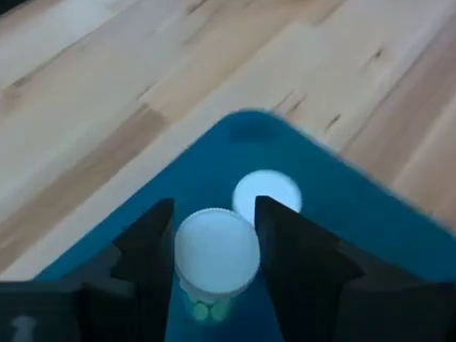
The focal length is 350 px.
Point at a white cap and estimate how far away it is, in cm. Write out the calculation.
Location: (215, 240)
Opposite edges: (206, 209), (227, 296)
Size in the image = sqrt((227 - 206)^2 + (296 - 209)^2) = 89 px
Physical size ≈ 2.5 cm
Depth = focal length * physical size / size in the image = 350 * 2.5 / 89 = 9.8 cm
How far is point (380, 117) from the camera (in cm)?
23.1
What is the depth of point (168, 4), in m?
0.321
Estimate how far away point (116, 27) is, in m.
0.310
